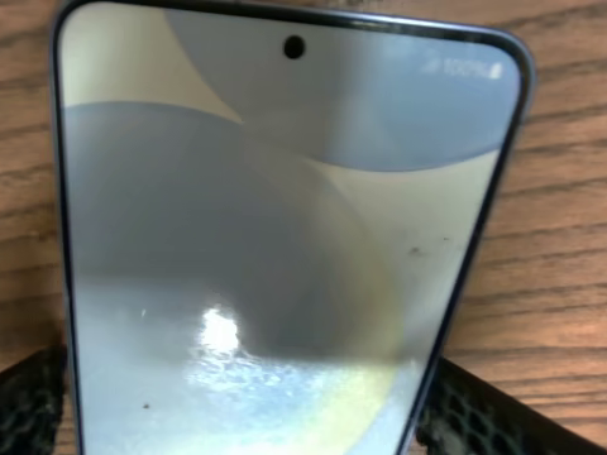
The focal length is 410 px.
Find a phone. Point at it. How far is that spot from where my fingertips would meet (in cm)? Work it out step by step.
Where the fingertips would meet: pixel (238, 373), depth: about 9.5 cm
Phone: pixel (285, 137), depth: about 7.1 cm
Forward = object depth - fingertip depth = 7.1 - 9.5 = -2.4 cm
Right of the fingertips: about 0.8 cm
Down from the fingertips: about -5.0 cm
Straight-line distance = sqrt(forward^2 + right^2 + down^2) = sqrt((-2.4)^2 + 0.8^2 + (-5.0)^2) = 5.6 cm
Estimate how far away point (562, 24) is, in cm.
6.8
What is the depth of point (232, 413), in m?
0.093
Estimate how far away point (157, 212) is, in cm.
7.7
